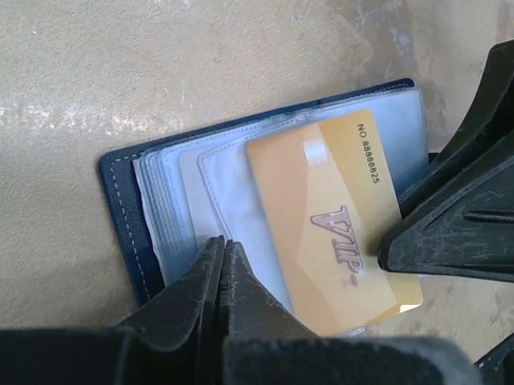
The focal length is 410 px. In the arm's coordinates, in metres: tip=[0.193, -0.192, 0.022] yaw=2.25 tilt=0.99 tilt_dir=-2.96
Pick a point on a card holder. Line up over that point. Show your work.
Card holder: at (116, 170)
Spot straight below the gripper: (199, 243)
Error right in the image ≈ -0.034 m
Error up in the image ≈ 0.028 m
Image right, in the arm's axes = (cos(yaw), sin(yaw)) = (cos(2.25), sin(2.25)) = (-0.628, 0.778)
Image up, in the arm's axes = (-sin(yaw), cos(yaw)) = (-0.778, -0.628)
Move = error right × image right + error up × image up = -0.034 × (-0.628, 0.778) + 0.028 × (-0.778, -0.628) = (0.000, -0.044) m
Goal = tip + move = (0.193, -0.192) + (0.000, -0.044) = (0.193, -0.236) m
Length of the move = √(0.000² + (-0.044)²) = 0.044 m
Lined up already (within 0.02 m)? 0.044 ≥ 0.02, so no
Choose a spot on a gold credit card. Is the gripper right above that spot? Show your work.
Gold credit card: at (320, 173)
Spot straight below the gripper: (199, 243)
Error right in the image ≈ 0.040 m
Error up in the image ≈ 0.027 m
Image right, in the arm's axes = (cos(yaw), sin(yaw)) = (cos(2.25), sin(2.25)) = (-0.628, 0.778)
Image up, in the arm's axes = (-sin(yaw), cos(yaw)) = (-0.778, -0.628)
Move = error right × image right + error up × image up = 0.040 × (-0.628, 0.778) + 0.027 × (-0.778, -0.628) = (-0.046, 0.014) m
Goal = tip + move = (0.193, -0.192) + (-0.046, 0.014) = (0.147, -0.178) m
Length of the move = √((-0.046)² + 0.014²) = 0.048 m
Lined up (within 0.02 m)? 0.048 ≥ 0.02, so no
